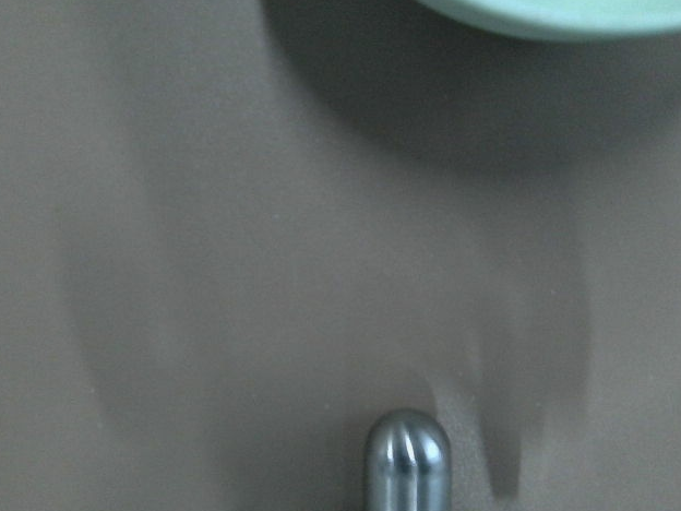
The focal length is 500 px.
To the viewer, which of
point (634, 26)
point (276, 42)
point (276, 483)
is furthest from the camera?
point (276, 483)

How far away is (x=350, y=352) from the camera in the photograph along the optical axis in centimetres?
15.3

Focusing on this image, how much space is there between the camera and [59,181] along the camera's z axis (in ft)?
0.48

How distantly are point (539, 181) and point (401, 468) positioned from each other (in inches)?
3.50

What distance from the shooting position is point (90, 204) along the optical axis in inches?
5.85

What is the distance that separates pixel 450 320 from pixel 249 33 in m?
0.10

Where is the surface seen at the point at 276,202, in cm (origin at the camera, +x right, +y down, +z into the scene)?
(-1.9, -1.5, 14.7)

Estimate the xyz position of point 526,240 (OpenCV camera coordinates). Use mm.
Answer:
(54, -4, 146)

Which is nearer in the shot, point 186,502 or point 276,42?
point 276,42

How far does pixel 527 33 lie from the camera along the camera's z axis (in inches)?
3.66

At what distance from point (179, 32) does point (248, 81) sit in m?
0.02

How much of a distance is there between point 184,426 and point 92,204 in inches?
2.88

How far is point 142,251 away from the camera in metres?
0.15

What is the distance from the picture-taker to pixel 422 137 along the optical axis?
14.3cm

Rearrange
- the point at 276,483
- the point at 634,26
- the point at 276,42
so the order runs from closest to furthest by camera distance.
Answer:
the point at 634,26
the point at 276,42
the point at 276,483

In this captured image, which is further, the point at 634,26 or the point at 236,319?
the point at 236,319

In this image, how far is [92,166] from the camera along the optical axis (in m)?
0.15

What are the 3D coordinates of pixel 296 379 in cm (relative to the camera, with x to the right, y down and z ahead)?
(-1.4, 3.8, 15.5)

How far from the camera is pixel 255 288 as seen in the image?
0.495 feet

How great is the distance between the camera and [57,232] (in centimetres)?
15.0

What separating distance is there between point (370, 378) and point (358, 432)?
0.02 m

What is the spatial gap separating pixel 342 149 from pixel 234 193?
1.33 inches
